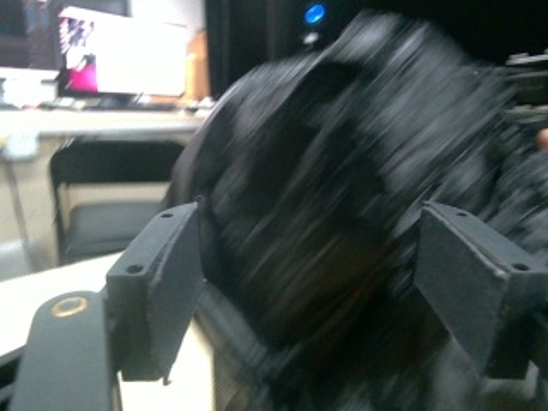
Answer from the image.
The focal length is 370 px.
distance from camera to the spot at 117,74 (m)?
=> The depth of the spot at 117,74 is 1.80 m.
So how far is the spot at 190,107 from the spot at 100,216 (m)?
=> The distance from the spot at 190,107 to the spot at 100,216 is 0.89 m.
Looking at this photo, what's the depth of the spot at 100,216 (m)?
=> From the lens, the spot at 100,216 is about 1.36 m away.
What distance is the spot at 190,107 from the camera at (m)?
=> The depth at the spot at 190,107 is 2.02 m.
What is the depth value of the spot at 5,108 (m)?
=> The camera is separated from the spot at 5,108 by 1.50 m.
